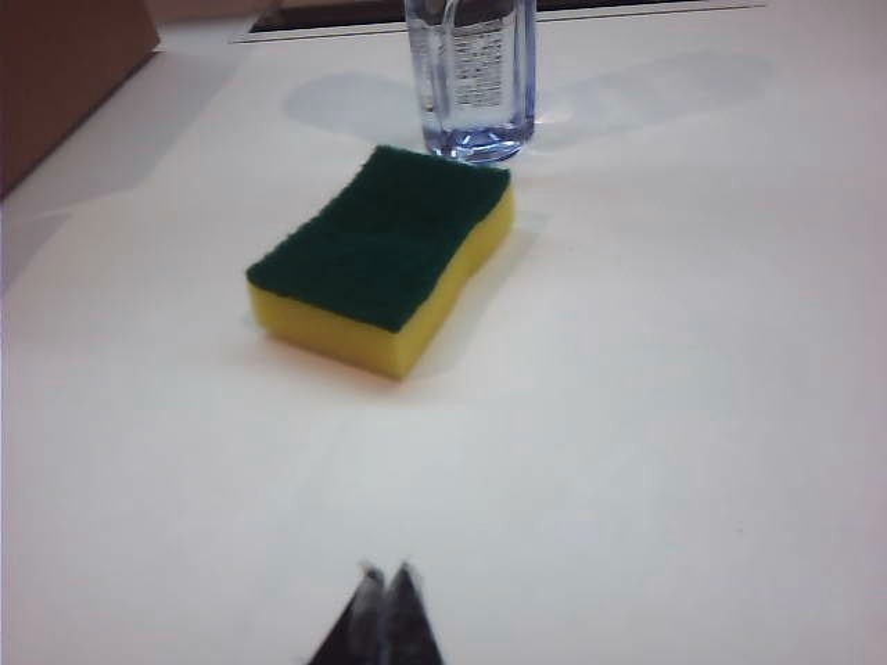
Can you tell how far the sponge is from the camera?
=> 24.6 centimeters
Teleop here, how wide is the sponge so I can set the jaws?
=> 7.0 centimeters
